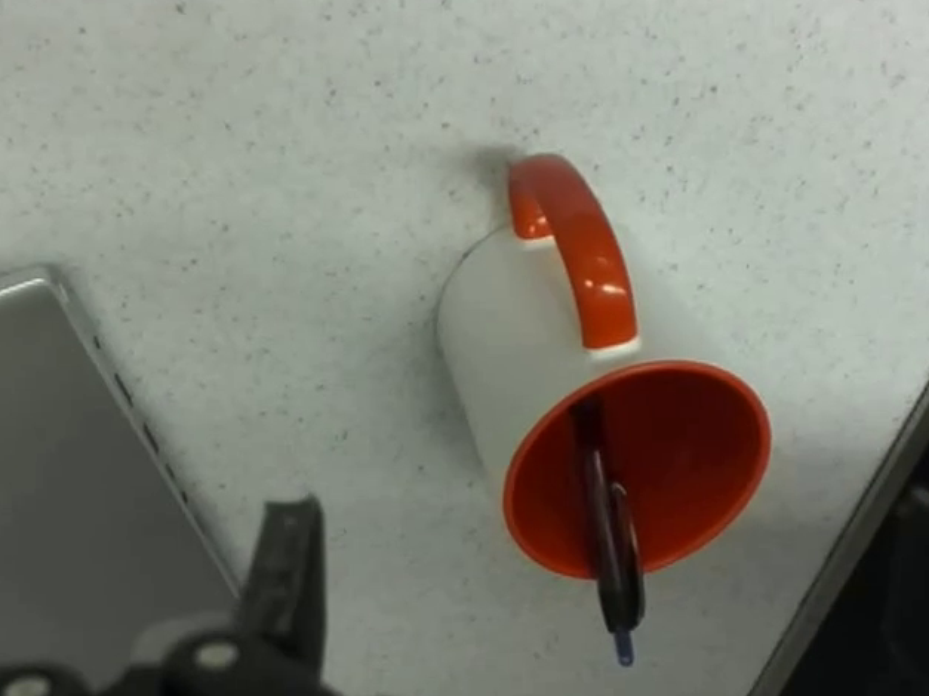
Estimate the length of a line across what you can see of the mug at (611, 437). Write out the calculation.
True size ≈ 12.5 cm
Endpoints: (468, 254), (698, 548)
Size in pixels = √((698 - 468)² + (548 - 254)²) = 373 px
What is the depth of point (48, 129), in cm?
33.4
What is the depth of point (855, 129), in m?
0.38
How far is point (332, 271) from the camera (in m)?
0.38
